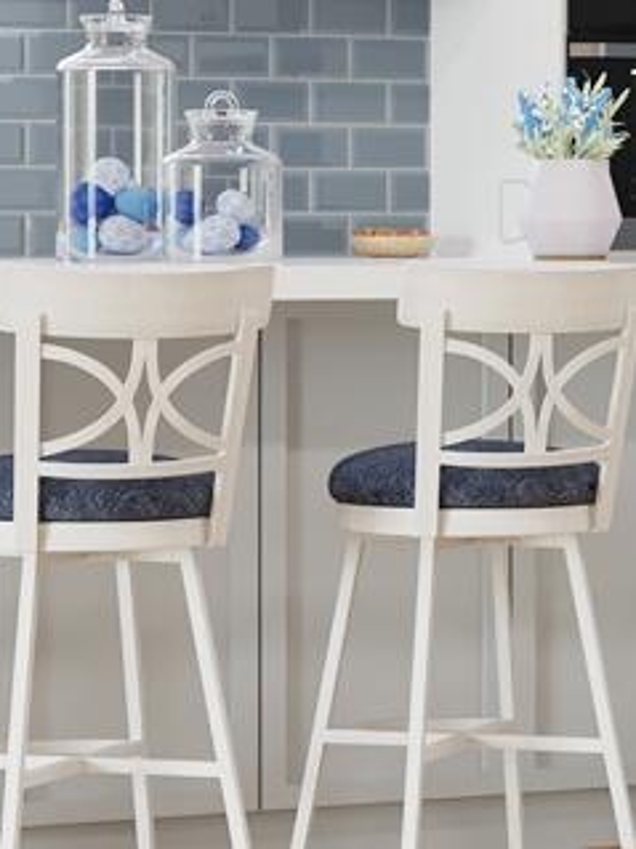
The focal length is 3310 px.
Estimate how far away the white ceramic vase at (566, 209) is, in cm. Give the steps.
Endpoints: (572, 158), (572, 258)
Physical span ≈ 15.0 cm
Apparent span = 258 - 158 = 100 px
Depth = focal length * physical span / apparent span = 3310 * 15.0 / 100 = 496.5 cm
